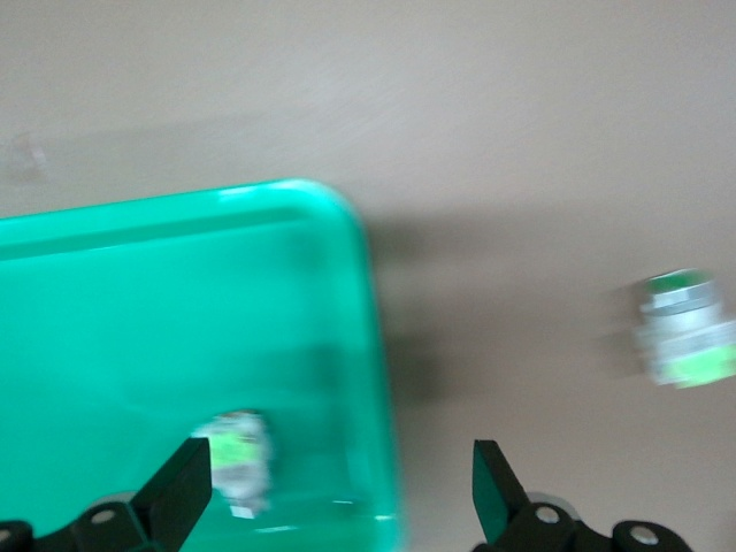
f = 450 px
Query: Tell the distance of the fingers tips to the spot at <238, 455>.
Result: about 14.4 cm
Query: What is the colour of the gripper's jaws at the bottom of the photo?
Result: The gripper's jaws are black.
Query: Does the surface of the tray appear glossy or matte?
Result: Smooth and glossy
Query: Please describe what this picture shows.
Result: The picture shows a green tray with a small silvery and green object in it, another small object with similar colours on the pale surface to the right, and two dark gripper jaws at the bottom edge.
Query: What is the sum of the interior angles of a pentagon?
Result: The interior angles of a pentagon sum to 540 degrees.
